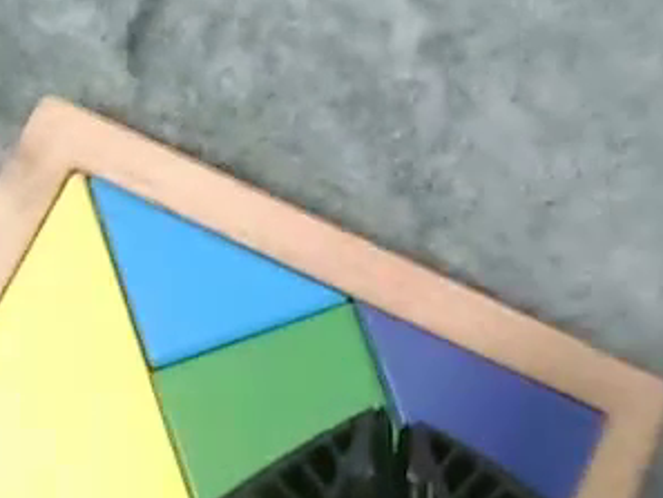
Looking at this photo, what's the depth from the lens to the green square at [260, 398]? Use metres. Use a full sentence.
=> In camera coordinates, the green square at [260, 398] has a depth of 0.176 metres.
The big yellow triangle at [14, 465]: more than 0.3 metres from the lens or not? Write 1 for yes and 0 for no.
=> 0
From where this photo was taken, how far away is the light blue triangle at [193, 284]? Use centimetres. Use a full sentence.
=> The light blue triangle at [193, 284] appears at a camera distance of 18.0 centimetres.
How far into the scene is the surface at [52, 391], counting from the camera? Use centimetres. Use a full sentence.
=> The distance from the camera to the surface at [52, 391] is 17.6 centimetres.
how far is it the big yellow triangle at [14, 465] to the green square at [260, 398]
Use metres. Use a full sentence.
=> Between the big yellow triangle at [14, 465] and the green square at [260, 398], the distance is 0.041 metres.
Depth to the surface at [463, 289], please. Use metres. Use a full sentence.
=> The surface at [463, 289] sits 0.180 metres from the camera.
